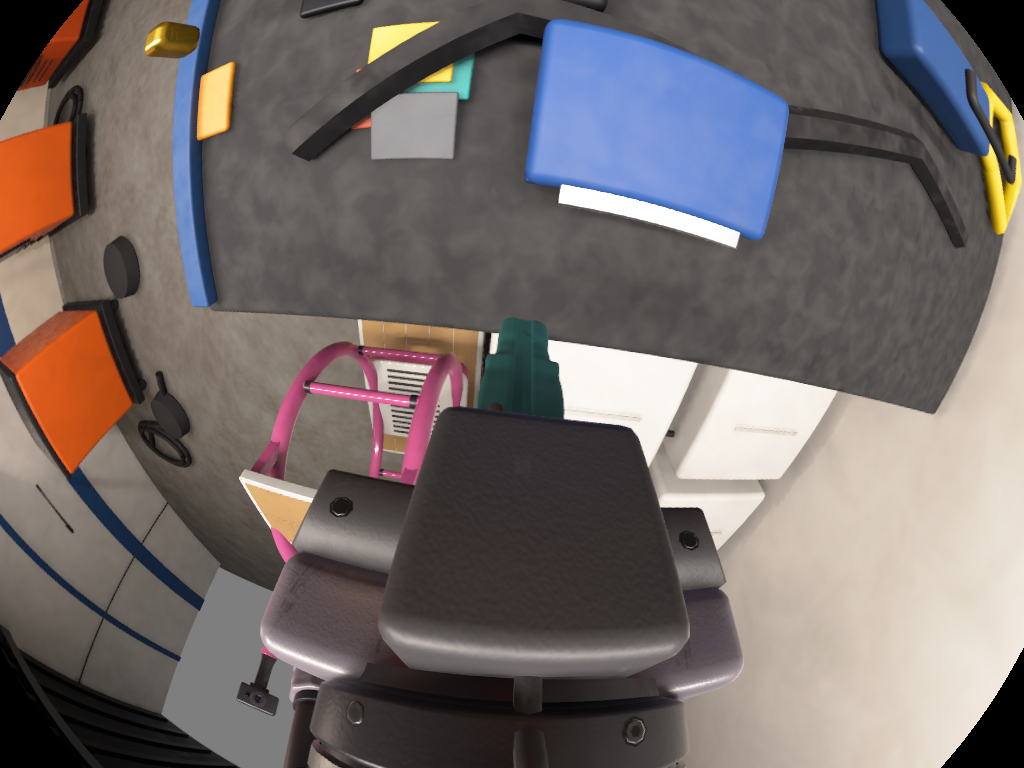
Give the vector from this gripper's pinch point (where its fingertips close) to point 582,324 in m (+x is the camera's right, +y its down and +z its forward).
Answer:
(0.086, -0.053, 0.269)

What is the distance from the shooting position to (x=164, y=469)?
8.022 feet

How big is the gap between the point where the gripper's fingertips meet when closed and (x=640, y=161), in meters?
0.199

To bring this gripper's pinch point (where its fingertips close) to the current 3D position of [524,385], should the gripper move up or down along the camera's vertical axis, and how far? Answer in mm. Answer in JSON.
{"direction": "down", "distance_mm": 24}

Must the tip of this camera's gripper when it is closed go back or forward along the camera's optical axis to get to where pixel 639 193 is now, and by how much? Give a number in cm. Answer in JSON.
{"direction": "forward", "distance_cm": 8.0}

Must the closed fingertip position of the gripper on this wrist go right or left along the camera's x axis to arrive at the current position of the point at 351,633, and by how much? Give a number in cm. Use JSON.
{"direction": "left", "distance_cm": 2.8}

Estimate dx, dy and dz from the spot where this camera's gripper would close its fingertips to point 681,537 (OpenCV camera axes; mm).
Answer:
(28, 54, -109)

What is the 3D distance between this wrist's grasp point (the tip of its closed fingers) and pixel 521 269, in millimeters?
258

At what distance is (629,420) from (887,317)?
0.789 meters

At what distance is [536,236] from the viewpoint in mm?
376

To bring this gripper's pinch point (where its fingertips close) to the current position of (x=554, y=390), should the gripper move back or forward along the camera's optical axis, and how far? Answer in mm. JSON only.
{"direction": "back", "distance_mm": 53}

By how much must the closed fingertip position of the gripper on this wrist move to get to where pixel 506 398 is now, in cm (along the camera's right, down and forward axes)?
(-0.7, 2.8, -6.0)

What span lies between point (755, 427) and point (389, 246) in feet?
4.195

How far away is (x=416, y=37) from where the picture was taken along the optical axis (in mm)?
209

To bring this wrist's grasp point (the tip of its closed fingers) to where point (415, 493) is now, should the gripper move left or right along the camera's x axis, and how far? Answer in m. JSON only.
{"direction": "left", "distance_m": 0.016}

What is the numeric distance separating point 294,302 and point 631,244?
464 millimetres

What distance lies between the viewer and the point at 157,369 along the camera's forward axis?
1.651 metres

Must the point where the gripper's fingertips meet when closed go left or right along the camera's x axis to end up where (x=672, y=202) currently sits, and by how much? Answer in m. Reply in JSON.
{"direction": "right", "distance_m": 0.133}

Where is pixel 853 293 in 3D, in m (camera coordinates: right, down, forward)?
(0.567, -0.150, 0.362)

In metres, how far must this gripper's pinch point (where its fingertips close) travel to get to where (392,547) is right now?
0.129
